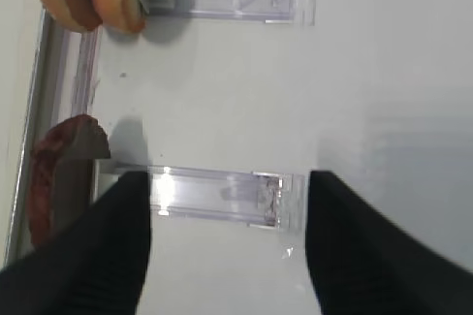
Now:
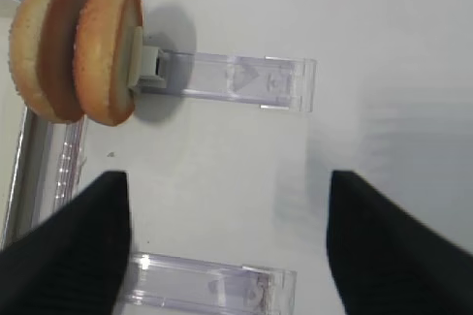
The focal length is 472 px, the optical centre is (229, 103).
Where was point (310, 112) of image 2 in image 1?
[313, 25]
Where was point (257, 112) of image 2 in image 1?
[262, 28]
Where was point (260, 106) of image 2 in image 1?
[264, 21]
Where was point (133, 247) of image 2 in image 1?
[146, 160]
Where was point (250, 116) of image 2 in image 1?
[255, 32]
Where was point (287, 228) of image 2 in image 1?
[294, 134]
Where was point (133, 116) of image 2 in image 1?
[142, 36]
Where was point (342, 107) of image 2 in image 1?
[343, 18]
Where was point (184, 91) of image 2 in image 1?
[192, 12]
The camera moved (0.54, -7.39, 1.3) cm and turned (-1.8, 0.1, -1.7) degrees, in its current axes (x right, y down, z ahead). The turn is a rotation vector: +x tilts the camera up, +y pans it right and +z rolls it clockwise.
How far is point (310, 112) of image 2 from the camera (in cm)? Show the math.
Match in image 1: (313, 25)
Lens distortion: small
With the camera's turn undone = (313, 25) rotated by (1.8, -0.1, 1.7) degrees = (315, 12)
Disparity in y = 12 − 112 = -100 px
Pixels from centre = 12 − 103 = -91 px
Depth = (focal length × move down − pixels from centre × move ahead) / disparity = (472 × (-7.39) − (-91) × 1.3) / (-100) = (-3488.08 − (-118.3)) / (-100) = -3369.78 / (-100) = 33.7 cm
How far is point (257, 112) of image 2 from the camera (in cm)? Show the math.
Match in image 1: (262, 28)
Lens distortion: small
With the camera's turn undone = (262, 28) rotated by (1.8, -0.1, 1.7) degrees = (264, 14)
Disparity in y = 14 − 112 = -98 px
Pixels from centre = 14 − 103 = -89 px
Depth = (focal length × move down − pixels from centre × move ahead) / disparity = (472 × (-7.39) − (-89) × 1.3) / (-98) = (-3488.08 − (-115.7)) / (-98) = -3372.38 / (-98) = 34.4 cm
